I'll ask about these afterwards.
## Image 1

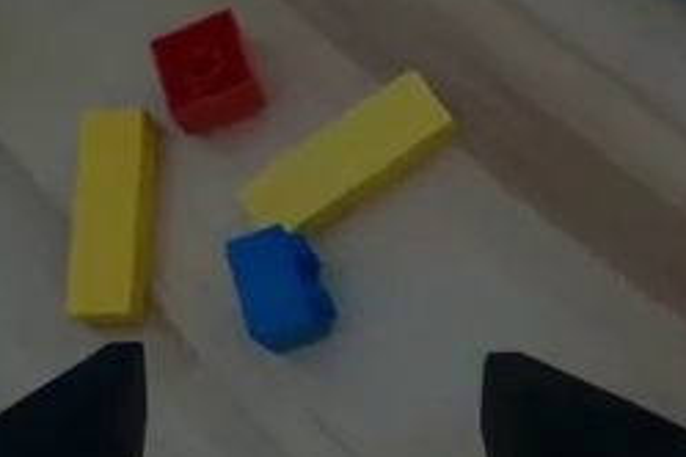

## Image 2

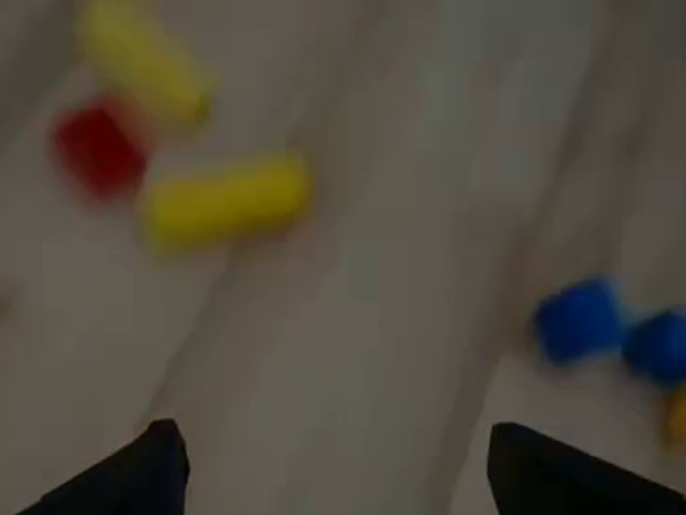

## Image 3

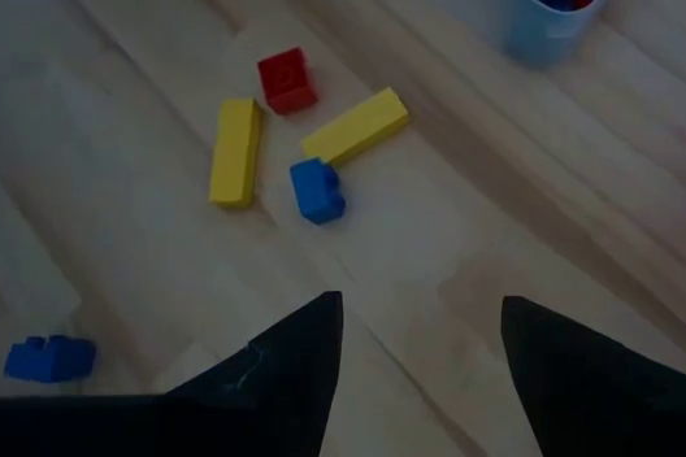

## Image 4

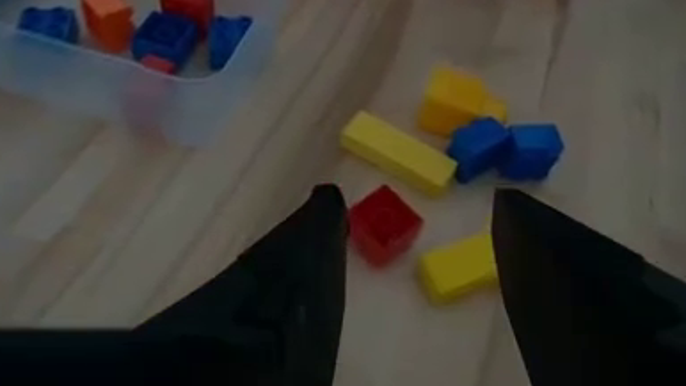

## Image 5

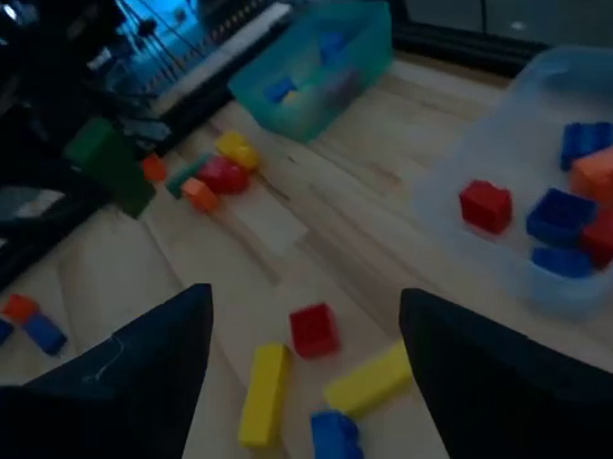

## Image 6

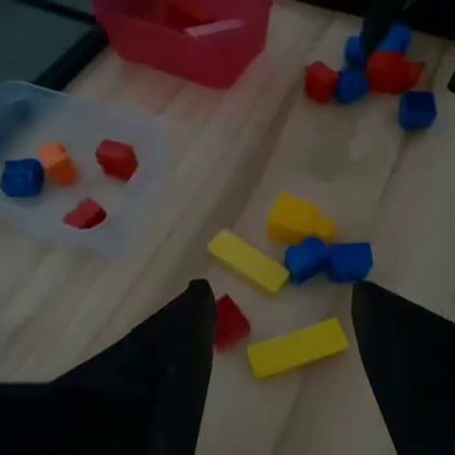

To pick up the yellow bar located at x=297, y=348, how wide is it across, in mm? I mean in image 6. about 26 millimetres
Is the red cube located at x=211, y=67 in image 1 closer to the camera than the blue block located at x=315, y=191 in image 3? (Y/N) N
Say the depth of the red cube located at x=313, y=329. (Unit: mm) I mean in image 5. about 322 millimetres
